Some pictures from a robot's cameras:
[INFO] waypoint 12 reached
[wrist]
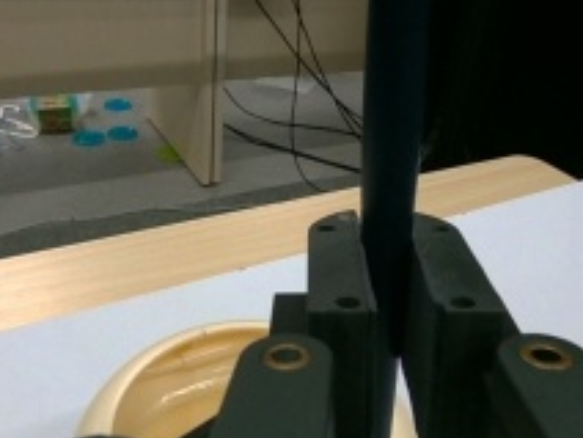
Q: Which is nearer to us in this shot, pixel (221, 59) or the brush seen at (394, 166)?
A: the brush seen at (394, 166)
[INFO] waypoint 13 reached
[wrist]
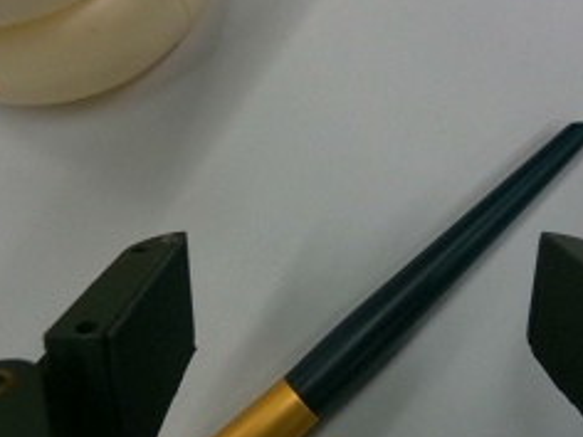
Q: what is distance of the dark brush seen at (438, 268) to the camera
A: 0.13 m
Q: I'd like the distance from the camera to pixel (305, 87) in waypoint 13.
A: 0.16 m
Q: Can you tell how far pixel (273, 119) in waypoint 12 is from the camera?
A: 2.25 m
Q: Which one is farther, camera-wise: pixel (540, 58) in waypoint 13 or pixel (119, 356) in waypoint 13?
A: pixel (540, 58) in waypoint 13
